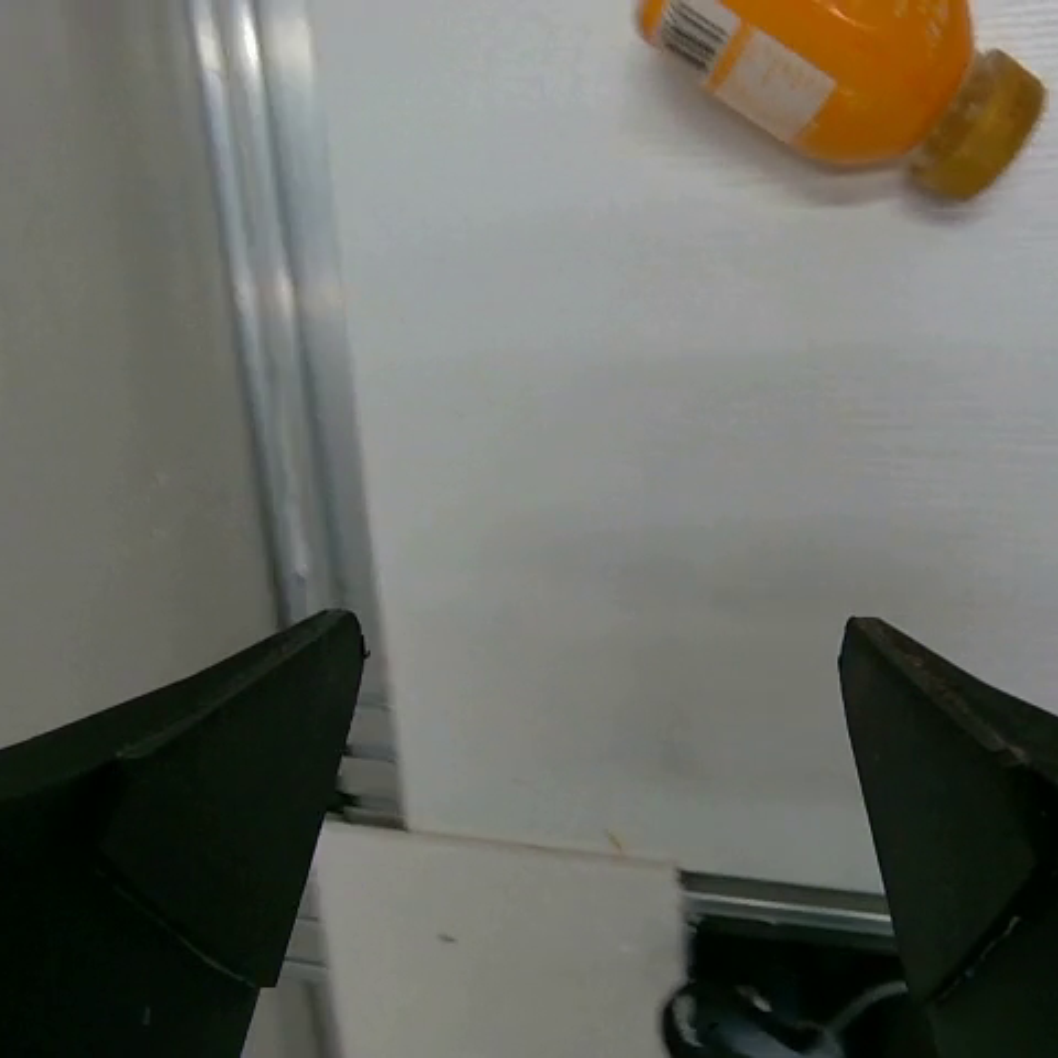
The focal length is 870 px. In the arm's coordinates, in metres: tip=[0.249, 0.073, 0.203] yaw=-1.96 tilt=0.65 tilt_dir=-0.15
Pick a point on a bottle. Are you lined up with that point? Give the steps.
Bottle: pixel (867, 82)
Spot straight below the gripper: (708, 454)
Error right in the image ≈ 0.047 m
Error up in the image ≈ 0.114 m
Image right, in the arm's axes = (cos(yaw), sin(yaw)) = (cos(-1.96), sin(-1.96)) = (-0.379, -0.925)
Image up, in the arm's axes = (-sin(yaw), cos(yaw)) = (0.925, -0.379)
Move = error right * image right + error up * image up = 0.047 * (-0.379, -0.925) + 0.114 * (0.925, -0.379) = (0.088, -0.087) m
Target = tip + move = (0.249, 0.073) + (0.088, -0.087) = (0.337, -0.014) m
Distance to move = sqrt(0.088^2 + (-0.087)^2) = 0.124 m
Lined up (within 0.02 m)? 0.124 >= 0.02, so no
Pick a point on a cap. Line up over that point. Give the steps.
Cap: pixel (979, 137)
Spot straight below the gripper: (708, 454)
Error right in the image ≈ 0.081 m
Error up in the image ≈ 0.102 m
Image right, in the arm's axes = (cos(yaw), sin(yaw)) = (cos(-1.96), sin(-1.96)) = (-0.379, -0.925)
Image up, in the arm's axes = (-sin(yaw), cos(yaw)) = (0.925, -0.379)
Move = error right * image right + error up * image up = 0.081 * (-0.379, -0.925) + 0.102 * (0.925, -0.379) = (0.064, -0.114) m
Target = tip + move = (0.249, 0.073) + (0.064, -0.114) = (0.313, -0.041) m
Distance to move = sqrt(0.064^2 + (-0.114)^2) = 0.131 m
Lined up to begin with (within 0.02 m)? 0.131 >= 0.02, so no
